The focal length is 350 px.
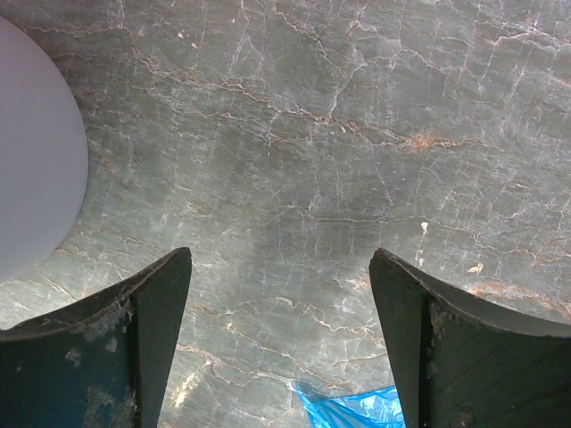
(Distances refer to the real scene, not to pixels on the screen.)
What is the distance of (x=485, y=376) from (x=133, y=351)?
84 mm

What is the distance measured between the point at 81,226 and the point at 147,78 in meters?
0.12

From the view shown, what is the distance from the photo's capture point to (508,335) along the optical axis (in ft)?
0.20

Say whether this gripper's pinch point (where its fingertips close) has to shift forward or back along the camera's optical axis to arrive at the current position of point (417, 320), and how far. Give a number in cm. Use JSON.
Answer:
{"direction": "back", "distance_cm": 5.2}

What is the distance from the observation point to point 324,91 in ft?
0.73

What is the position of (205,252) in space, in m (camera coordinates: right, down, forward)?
(-0.055, 0.027, 0.248)

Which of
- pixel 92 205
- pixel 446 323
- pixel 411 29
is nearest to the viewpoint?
pixel 446 323

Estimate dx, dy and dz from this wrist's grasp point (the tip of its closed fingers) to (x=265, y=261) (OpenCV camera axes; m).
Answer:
(-0.011, 0.015, 0.097)

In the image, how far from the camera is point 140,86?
0.23m

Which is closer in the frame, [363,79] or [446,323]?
[446,323]

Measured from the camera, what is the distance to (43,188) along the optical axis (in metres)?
0.19

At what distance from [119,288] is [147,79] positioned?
0.17 m

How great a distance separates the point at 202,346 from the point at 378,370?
13.3cm

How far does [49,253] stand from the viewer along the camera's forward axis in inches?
9.87

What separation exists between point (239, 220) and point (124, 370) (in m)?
0.16

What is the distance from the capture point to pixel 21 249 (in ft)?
0.64

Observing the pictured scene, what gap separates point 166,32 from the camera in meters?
0.22

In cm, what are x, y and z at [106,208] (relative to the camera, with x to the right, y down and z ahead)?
(-12.5, -0.5, 24.5)

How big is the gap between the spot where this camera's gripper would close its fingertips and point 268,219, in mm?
93

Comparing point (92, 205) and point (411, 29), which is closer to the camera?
point (411, 29)

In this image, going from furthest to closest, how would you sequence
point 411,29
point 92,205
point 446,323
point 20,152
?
point 92,205 > point 411,29 > point 20,152 > point 446,323

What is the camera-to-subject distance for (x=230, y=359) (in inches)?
10.34

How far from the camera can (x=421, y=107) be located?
22.2cm

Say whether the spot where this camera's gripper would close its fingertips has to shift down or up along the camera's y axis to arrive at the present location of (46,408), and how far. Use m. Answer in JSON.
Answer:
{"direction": "down", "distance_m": 0.017}

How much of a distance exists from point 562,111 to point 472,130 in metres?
0.06

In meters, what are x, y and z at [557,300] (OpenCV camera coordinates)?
(0.191, 0.059, 0.242)

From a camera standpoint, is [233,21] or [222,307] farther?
[222,307]
